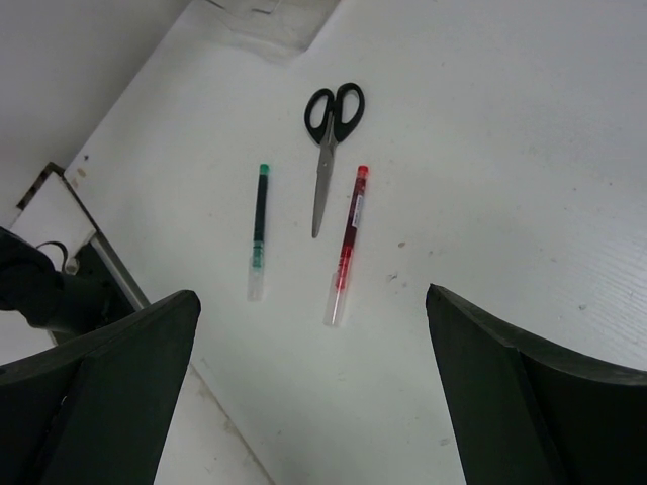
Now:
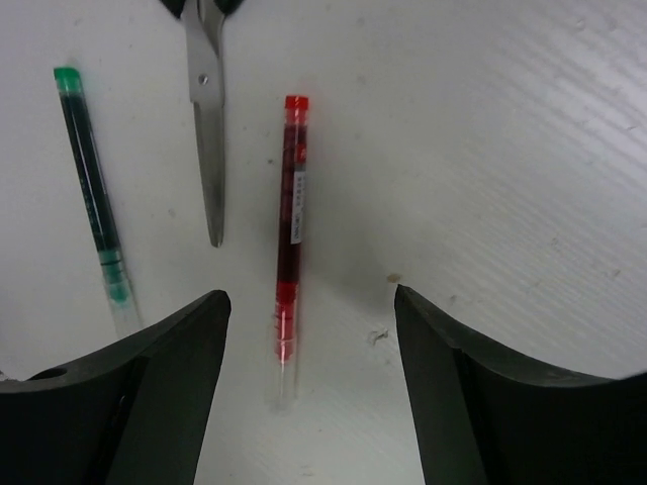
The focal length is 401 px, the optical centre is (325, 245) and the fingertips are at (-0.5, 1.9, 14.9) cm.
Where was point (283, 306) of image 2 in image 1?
[343, 258]
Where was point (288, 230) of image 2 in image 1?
[351, 220]
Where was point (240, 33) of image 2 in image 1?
[343, 149]
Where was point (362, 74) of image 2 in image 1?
[392, 158]
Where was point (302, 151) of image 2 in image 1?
[362, 187]
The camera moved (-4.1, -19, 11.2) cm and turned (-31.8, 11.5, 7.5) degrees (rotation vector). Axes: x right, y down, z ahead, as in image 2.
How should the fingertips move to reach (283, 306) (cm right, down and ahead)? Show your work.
Match in image 1: (343, 258)
Lens distortion: small
Without the rotation = (343, 258) rotated by (31.8, -11.5, -7.5) degrees = (242, 15)
Parallax in y = 15 − 306 = -291 px
Pixels from centre = 15 − 245 = -230 px
Depth = (focal length × move down − pixels from centre × move ahead) / parallax = (401 × (-19) − (-230) × 11.2) / (-291) = (-7619 − (-2576)) / (-291) = -5043 / (-291) = 17.3 cm
Right of the camera = (x − centre x) × depth / focal length = (283 − 325) × 17.3 / 401 = -1.8 cm
Down from the camera = (y − centre y) × depth / focal length = (306 − 245) × 17.3 / 401 = 2.6 cm
From the fingertips = (right, down, depth) − fingertips = (-1.8, 2.6, 17.3) − (-0.5, 1.9, 14.9) = (-1.3, 0.7, 2.4) cm
If I closed now, would that point be between the fingertips? no
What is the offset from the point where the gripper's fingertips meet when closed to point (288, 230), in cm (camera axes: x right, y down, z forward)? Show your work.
Match in image 1: (351, 220)
Lens distortion: small
Without the rotation = (351, 220) rotated by (31.8, -11.5, -7.5) degrees = (243, -40)
Parallax in y = -40 − 230 = -270 px
Pixels from centre = -40 − 245 = -285 px
Depth = (focal length × move down − pixels from centre × move ahead) / parallax = (401 × (-19) − (-285) × 11.2) / (-270) = (-7619 − (-3192)) / (-270) = -4427 / (-270) = 16.4 cm
Right of the camera = (x − centre x) × depth / focal length = (288 − 325) × 16.4 / 401 = -1.5 cm
Down from the camera = (y − centre y) × depth / focal length = (230 − 245) × 16.4 / 401 = -0.6 cm
From the fingertips = (right, down, depth) − fingertips = (-1.5, -0.6, 16.4) − (-0.5, 1.9, 14.9) = (-1.0, -2.5, 1.5) cm
If I closed now, would that point be between the fingertips? no
